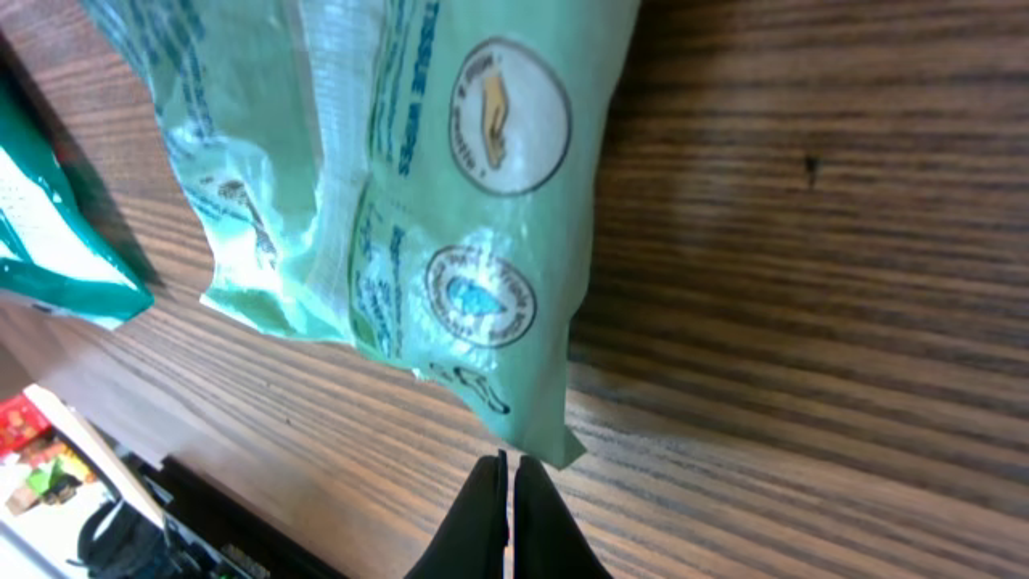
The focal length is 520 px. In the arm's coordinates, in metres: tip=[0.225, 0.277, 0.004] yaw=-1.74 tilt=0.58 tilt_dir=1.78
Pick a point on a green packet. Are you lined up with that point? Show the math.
Green packet: pixel (380, 123)
Going straight down, the gripper lands at: (554, 413)
Gap right in the image ~ -0.015 m
Gap up in the image ~ 0.064 m
Image right, in the arm's axes = (cos(yaw), sin(yaw)) = (cos(-1.74), sin(-1.74)) = (-0.168, -0.986)
Image up, in the arm's axes = (-sin(yaw), cos(yaw)) = (0.986, -0.168)
Move = gap right * image right + gap up * image up = -0.015 * (-0.168, -0.986) + 0.064 * (0.986, -0.168) = (0.066, 0.004) m
Target = tip + move = (0.225, 0.277) + (0.066, 0.004) = (0.291, 0.281) m
Length of the move = sqrt(0.066**2 + 0.004**2) = 0.066 m
Lined up (within 0.02 m)? 0.066 >= 0.02, so no
